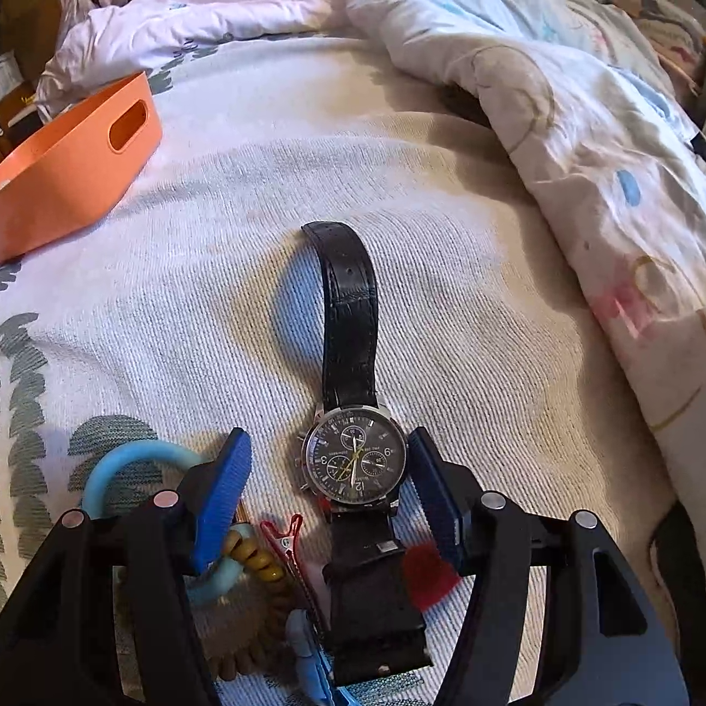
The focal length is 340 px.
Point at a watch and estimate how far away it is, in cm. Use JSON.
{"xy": [353, 456], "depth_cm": 10.7}
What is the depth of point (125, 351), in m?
0.12
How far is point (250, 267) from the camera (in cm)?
13.9
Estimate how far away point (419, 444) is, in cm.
10.0
